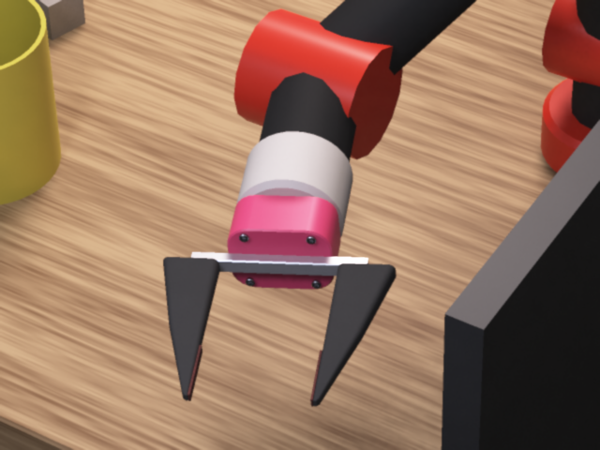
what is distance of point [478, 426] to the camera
1.13 metres

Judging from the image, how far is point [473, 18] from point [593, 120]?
0.18 metres

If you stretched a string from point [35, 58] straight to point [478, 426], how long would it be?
0.45 metres

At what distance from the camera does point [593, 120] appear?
1.49 metres

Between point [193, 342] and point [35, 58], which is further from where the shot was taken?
point [35, 58]

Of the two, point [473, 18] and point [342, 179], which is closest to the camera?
point [342, 179]

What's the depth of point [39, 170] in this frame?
1.51 metres

